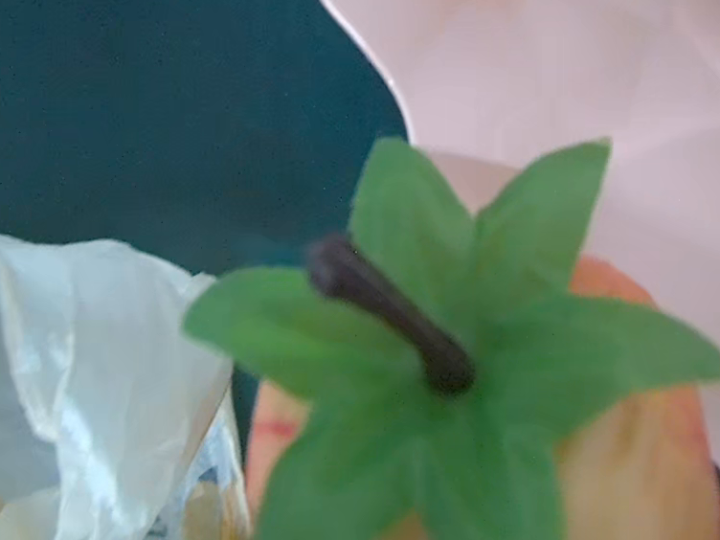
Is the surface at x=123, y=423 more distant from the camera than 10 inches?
No
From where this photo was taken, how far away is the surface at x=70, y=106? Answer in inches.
Maybe 12.6 inches.
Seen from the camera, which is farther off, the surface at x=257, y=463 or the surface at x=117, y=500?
The surface at x=117, y=500, I'd say.
